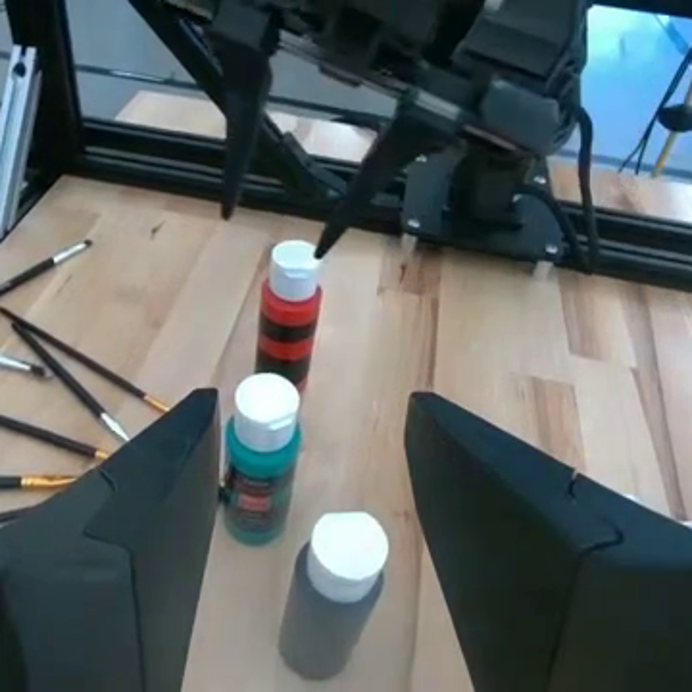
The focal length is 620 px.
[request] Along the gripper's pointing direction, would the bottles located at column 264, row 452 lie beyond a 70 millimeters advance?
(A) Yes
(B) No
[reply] A
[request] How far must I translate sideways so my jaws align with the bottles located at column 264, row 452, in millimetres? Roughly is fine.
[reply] left 11 millimeters
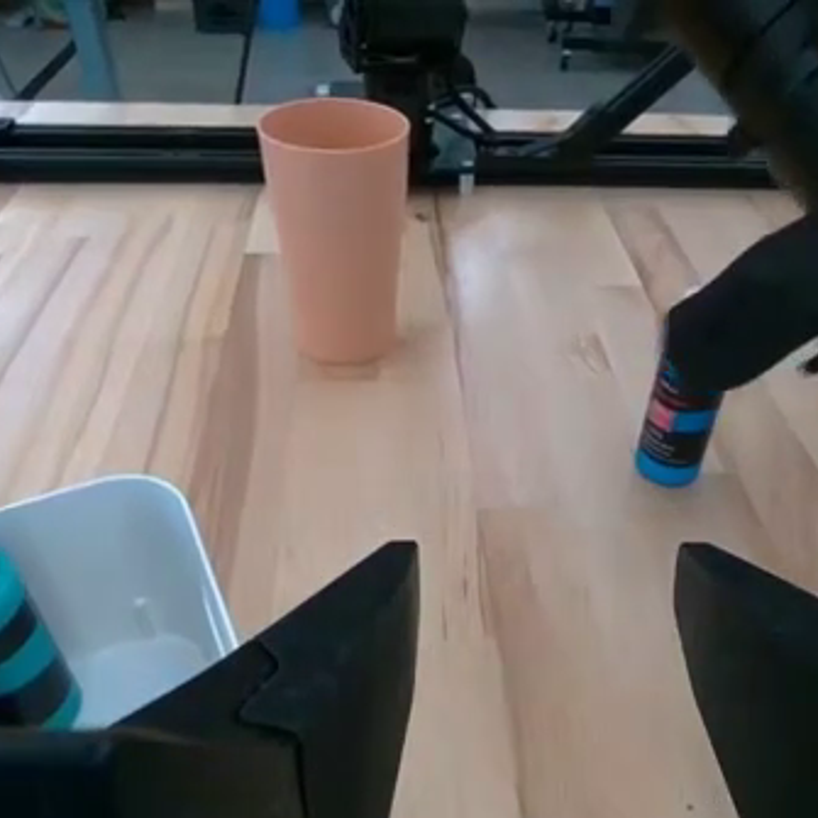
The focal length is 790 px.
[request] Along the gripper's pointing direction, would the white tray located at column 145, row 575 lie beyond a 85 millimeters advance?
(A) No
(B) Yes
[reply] B
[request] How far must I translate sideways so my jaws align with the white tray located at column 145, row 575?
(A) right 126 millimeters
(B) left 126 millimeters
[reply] B
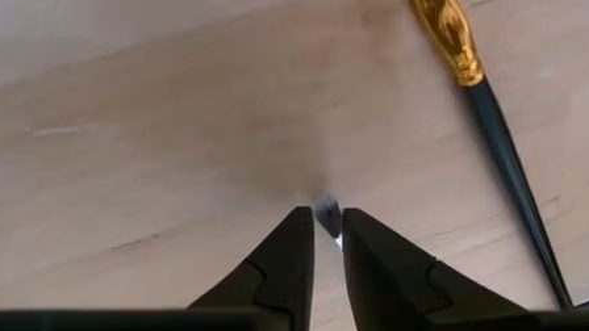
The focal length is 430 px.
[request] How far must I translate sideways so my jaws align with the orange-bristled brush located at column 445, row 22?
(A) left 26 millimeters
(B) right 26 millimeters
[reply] B
